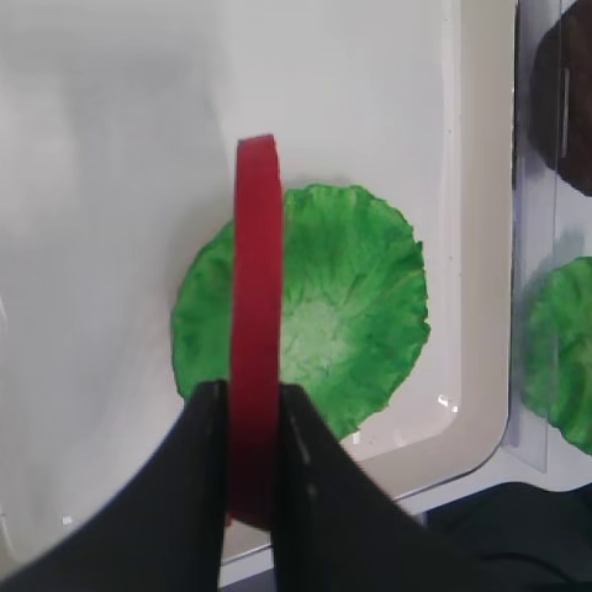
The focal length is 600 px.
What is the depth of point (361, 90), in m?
0.261
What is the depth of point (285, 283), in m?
0.254
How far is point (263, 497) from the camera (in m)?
0.100
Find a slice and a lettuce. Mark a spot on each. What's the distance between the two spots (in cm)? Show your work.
Slice: pixel (257, 273), depth ≈ 10.0 cm
Lettuce: pixel (342, 308), depth ≈ 26.2 cm
Gap across the image ≈ 4.3 cm
Depth gap = 26.2 - 10.0 = 16.2 cm
Distance = √(gap across the image² + depth gap²) = √(4.3² + 16.2²) = 16.8 cm
